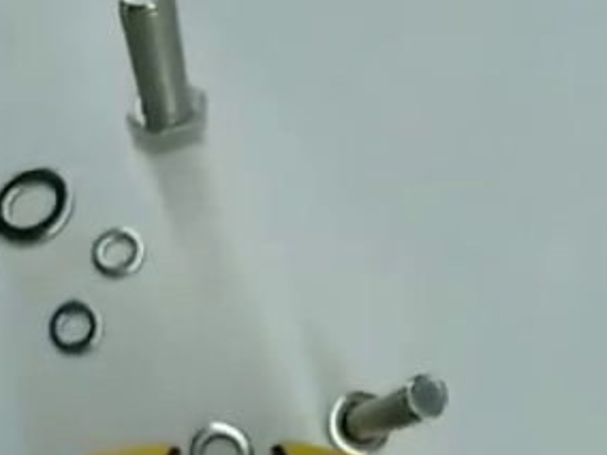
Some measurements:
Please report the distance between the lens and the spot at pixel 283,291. About 6.0 inches.
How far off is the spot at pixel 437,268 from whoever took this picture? About 6.5 inches.
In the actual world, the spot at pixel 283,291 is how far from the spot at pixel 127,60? About 5.5 inches.
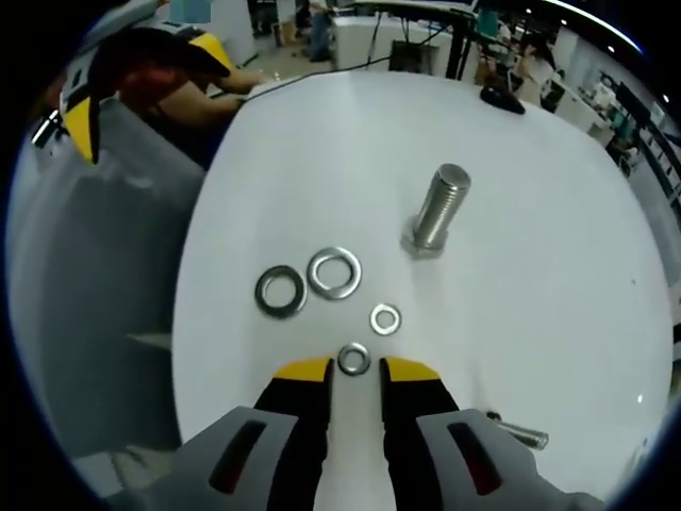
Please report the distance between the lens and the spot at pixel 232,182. About 7.5 inches.
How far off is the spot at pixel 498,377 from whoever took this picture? About 4.4 inches.
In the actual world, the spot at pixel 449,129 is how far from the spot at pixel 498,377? About 10.4 inches.
